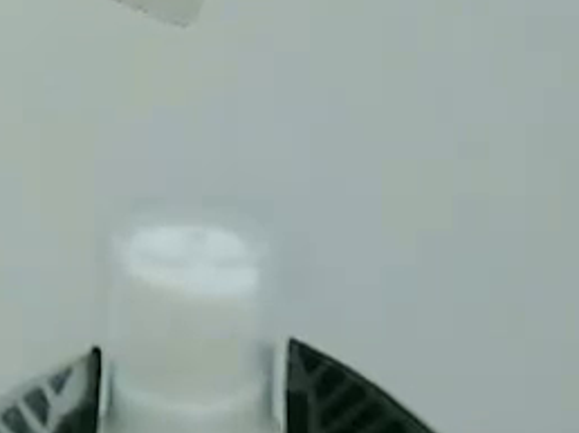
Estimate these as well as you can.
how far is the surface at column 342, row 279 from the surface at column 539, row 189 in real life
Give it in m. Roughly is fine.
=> approx 0.15 m
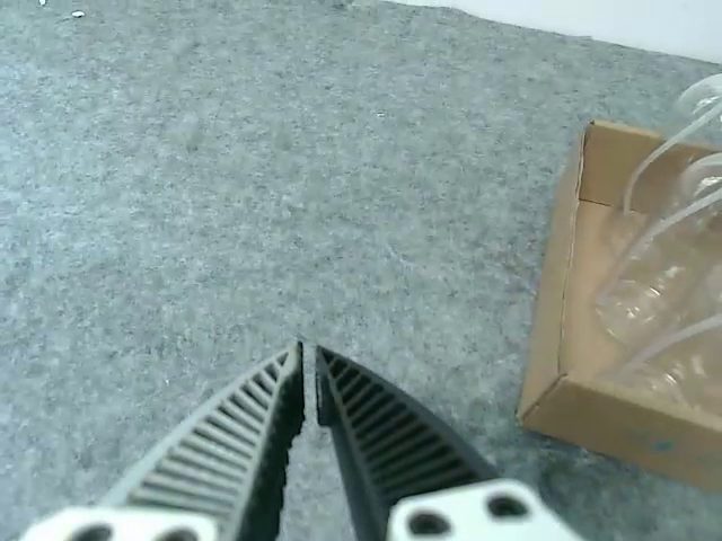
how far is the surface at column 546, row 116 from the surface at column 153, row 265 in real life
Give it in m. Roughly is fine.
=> approx 0.23 m
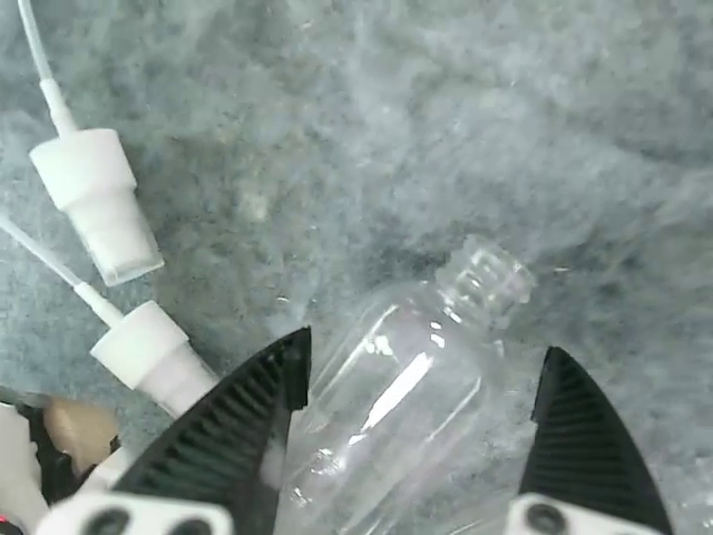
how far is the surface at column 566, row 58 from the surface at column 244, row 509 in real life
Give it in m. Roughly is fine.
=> approx 0.12 m
